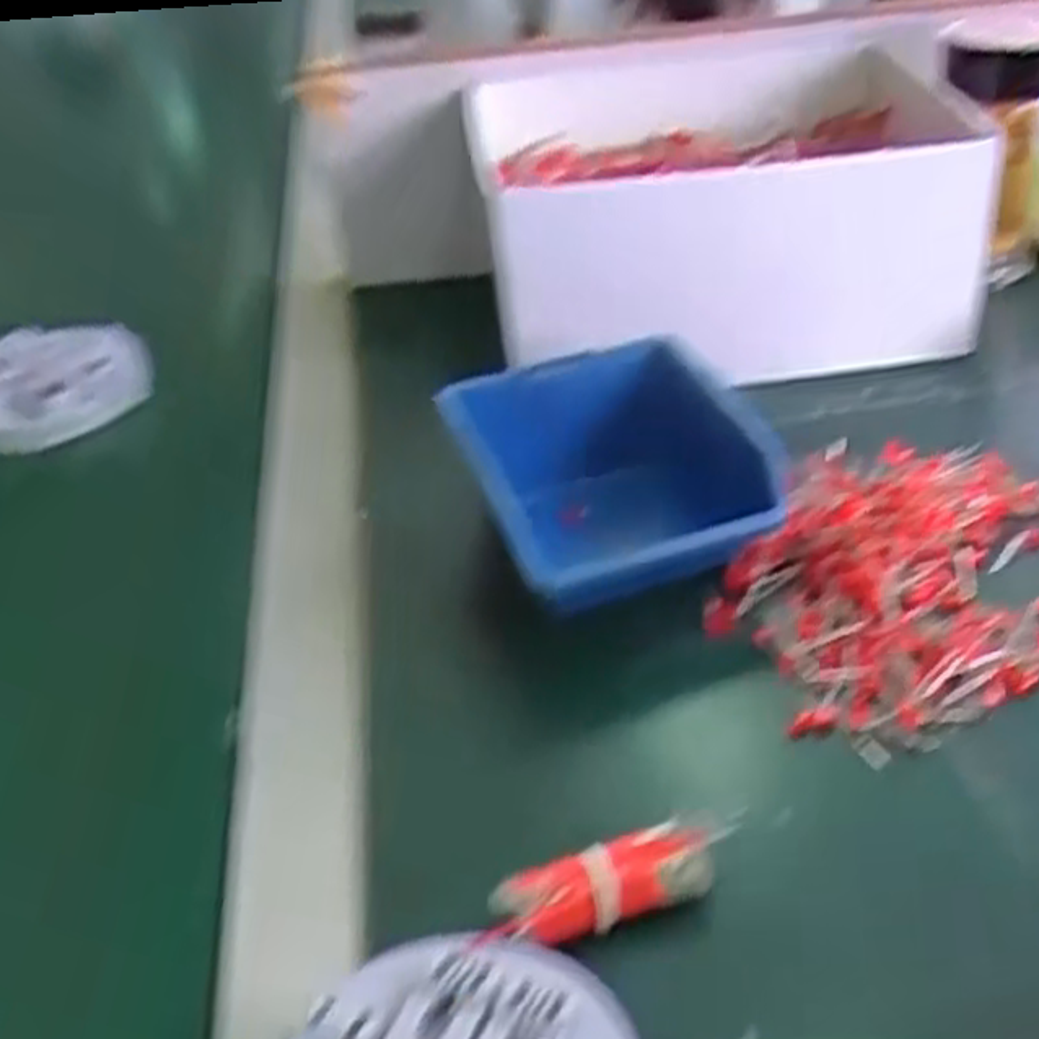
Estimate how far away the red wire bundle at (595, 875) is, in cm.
35.9
